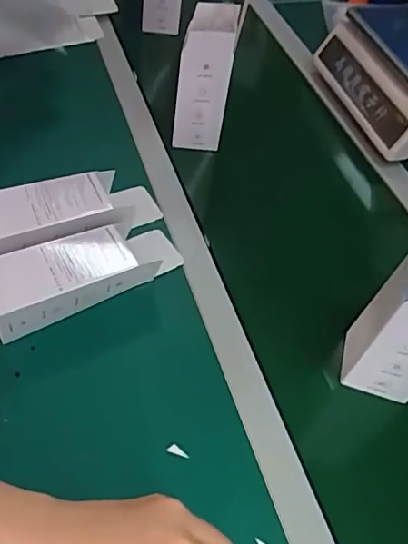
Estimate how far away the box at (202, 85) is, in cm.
79.1
